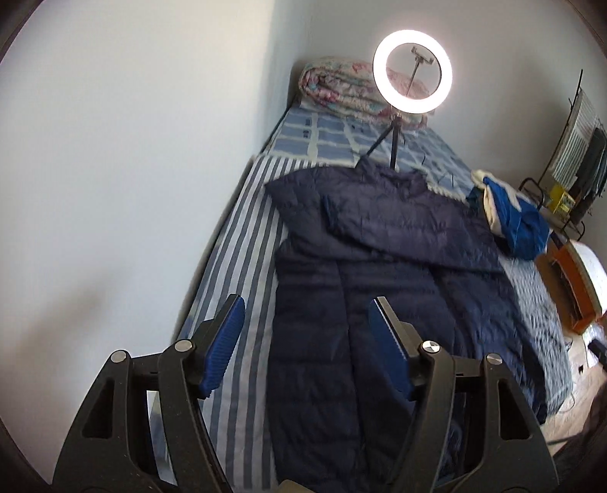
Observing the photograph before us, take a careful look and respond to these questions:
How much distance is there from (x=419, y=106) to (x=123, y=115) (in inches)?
28.59

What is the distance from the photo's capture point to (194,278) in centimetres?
34.9

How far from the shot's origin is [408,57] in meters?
1.074

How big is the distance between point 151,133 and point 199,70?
11.5 centimetres

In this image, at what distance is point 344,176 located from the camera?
588mm

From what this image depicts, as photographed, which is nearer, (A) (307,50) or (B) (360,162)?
(B) (360,162)

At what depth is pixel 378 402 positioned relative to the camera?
9.53 inches

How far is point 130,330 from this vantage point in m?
0.179

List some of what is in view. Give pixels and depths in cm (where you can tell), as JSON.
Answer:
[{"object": "navy quilted puffer jacket", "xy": [365, 265], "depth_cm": 39.1}, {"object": "striped bed cover", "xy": [243, 235], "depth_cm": 42.5}, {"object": "tripod", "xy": [412, 70]}]

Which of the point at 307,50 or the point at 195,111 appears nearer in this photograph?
the point at 195,111

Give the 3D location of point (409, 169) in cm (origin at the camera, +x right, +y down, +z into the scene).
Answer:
(40.0, -28.8, 78.6)

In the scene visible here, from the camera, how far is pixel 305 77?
3.082 ft

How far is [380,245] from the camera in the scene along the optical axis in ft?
1.392

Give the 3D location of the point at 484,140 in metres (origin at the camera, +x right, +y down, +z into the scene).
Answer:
(1.466, -0.846, 1.329)

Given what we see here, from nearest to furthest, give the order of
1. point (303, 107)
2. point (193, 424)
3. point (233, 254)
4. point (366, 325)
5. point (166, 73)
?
point (193, 424) → point (166, 73) → point (366, 325) → point (233, 254) → point (303, 107)

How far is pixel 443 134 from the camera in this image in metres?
1.403

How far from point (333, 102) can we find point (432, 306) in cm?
108.8

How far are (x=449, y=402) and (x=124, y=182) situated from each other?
239 mm
